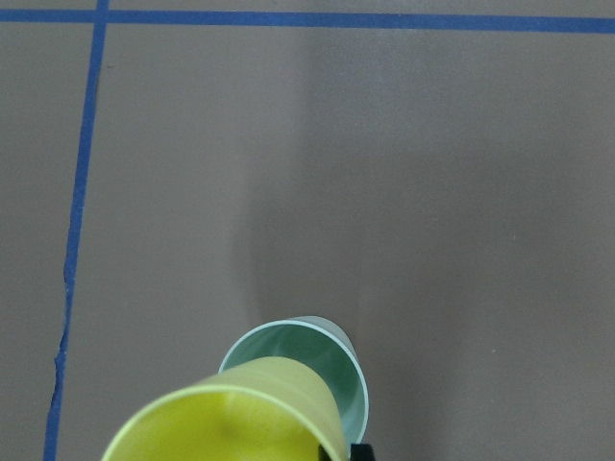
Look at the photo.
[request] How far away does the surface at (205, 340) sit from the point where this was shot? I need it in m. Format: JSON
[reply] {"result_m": 0.311}
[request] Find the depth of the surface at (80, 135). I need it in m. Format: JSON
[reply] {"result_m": 0.330}
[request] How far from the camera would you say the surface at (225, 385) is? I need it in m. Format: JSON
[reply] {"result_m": 0.148}
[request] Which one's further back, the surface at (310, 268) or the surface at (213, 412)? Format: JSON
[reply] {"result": "surface at (310, 268)"}
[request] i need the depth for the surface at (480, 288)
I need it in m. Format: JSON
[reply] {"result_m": 0.288}
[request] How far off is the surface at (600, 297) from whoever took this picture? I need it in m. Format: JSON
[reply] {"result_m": 0.279}
